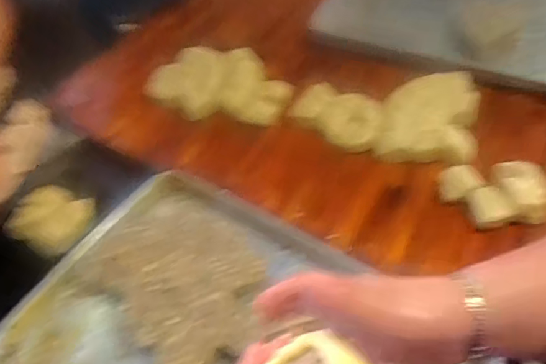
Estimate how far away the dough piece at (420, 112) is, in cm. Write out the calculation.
Endpoints: (373, 146), (476, 146)
Actual size ≈ 18.6 cm
Apparent size = 476 − 373 = 103 px
Focal length ≈ 470 px
Distance from the camera = focal length × actual size ÷ apparent size = 470 × 18.6 ÷ 103 = 84.9 cm
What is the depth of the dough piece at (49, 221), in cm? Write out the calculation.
Endpoints: (70, 190), (32, 250)
Actual size ≈ 12.5 cm
Apparent size = √((70 − 32)² + (250 − 190)²) = 71 px
Distance from the camera = focal length × actual size ÷ apparent size = 470 × 12.5 ÷ 71 = 82.7 cm
